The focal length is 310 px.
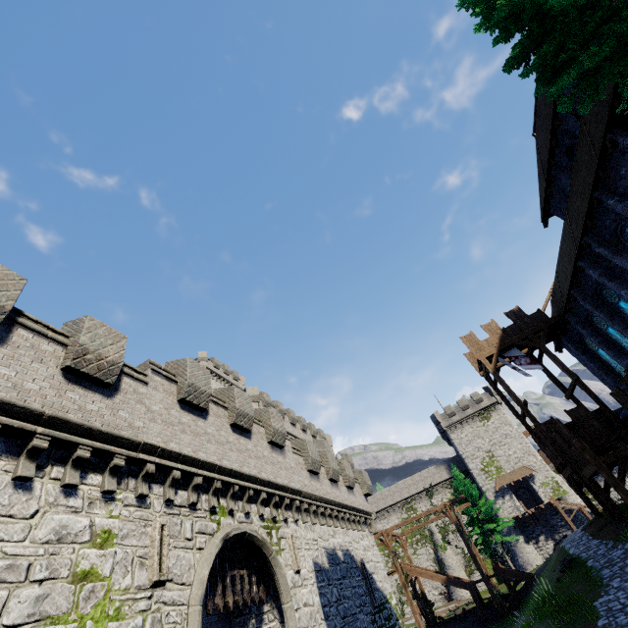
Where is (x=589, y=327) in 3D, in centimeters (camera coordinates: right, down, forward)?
(1924, 93, 2195)

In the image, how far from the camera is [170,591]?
324 inches

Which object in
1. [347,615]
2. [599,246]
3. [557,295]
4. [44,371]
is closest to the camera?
[44,371]

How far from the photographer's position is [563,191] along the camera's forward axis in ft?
71.0

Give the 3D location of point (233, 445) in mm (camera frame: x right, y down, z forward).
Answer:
(-3378, 5507, 13102)

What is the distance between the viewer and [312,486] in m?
17.8

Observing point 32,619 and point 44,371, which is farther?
point 44,371

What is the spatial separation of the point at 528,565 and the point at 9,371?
186ft

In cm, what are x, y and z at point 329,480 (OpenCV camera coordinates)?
(99, 1083, 2044)

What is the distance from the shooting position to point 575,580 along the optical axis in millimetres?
13648

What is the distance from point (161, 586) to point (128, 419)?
14.3ft

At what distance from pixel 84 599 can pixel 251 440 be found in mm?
8243

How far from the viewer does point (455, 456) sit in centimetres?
5297

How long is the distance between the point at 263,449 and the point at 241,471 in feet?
8.30

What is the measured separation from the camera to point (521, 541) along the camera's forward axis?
41.8m

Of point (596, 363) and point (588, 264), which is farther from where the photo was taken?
point (596, 363)

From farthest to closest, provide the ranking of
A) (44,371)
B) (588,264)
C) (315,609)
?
(588,264)
(315,609)
(44,371)

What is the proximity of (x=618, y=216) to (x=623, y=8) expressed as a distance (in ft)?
35.3

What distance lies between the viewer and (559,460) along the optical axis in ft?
63.4

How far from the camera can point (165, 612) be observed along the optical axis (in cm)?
784

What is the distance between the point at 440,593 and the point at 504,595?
80.3ft

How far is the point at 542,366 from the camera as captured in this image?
24.7 metres
